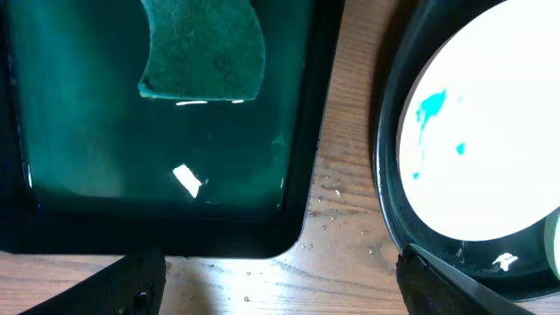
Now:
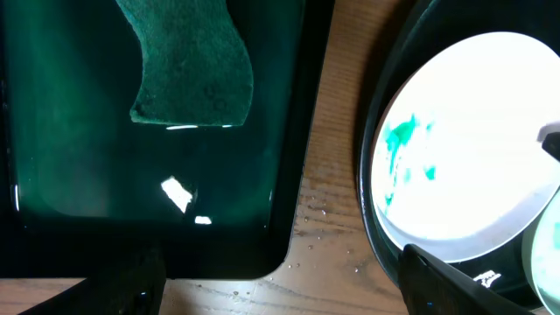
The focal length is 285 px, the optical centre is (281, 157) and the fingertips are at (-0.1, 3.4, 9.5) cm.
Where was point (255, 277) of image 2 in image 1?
[266, 258]
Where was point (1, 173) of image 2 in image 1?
[13, 151]
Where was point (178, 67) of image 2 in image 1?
[186, 38]
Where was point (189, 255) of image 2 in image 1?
[200, 235]
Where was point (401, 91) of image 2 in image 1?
[432, 61]
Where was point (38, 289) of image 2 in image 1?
[54, 266]
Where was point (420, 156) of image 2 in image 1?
[449, 130]
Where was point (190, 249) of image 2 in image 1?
[201, 229]
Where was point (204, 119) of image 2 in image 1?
[214, 92]
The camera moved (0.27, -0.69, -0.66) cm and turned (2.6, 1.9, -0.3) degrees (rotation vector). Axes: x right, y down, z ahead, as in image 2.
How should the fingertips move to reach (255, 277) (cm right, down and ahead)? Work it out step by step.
Match in image 1: (266, 258)
Lens distortion: small
With the camera's turn undone = (266, 258) rotated by (-2.6, -1.9, 0.3) degrees = (256, 273)
Shift in y = 273 - 277 = -4 px, too small to triangulate
Depth ≈ 18.3 cm
Right of the camera = (x - centre x) · depth / focal length = (255 - 281) · 18.3 / 285 = -1.7 cm
Down from the camera = (y - centre y) · depth / focal length = (277 - 157) · 18.3 / 285 = 7.7 cm
Offset = (right, down, depth) - fingertips = (-1.7, 7.7, 18.3) - (-0.1, 3.4, 9.5) = (-1.6, 4.3, 8.8) cm
Between the fingers? no
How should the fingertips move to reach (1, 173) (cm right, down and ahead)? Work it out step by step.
Match in image 1: (13, 151)
Lens distortion: small
With the camera's turn undone = (13, 151) rotated by (-2.6, -1.9, 0.3) degrees = (-5, 162)
Shift in y = 162 - 173 = -11 px
Pixels from centre = 162 - 157 = 5 px
Depth = (focal length · move down - pixels from centre · move ahead) / shift = (285 · (-0.69) - 5 · (-0.66)) / (-11) = (-196.65 - (-3.3)) / (-11) = -193.35 / (-11) = 17.6 cm
Right of the camera ≈ -17.5 cm
Down from the camera ≈ 1.0 cm
Offset = (right, down, depth) - fingertips = (-17.5, 1.0, 17.6) - (-0.1, 3.4, 9.5) = (-17.4, -2.4, 8.1) cm
Between the fingers? no
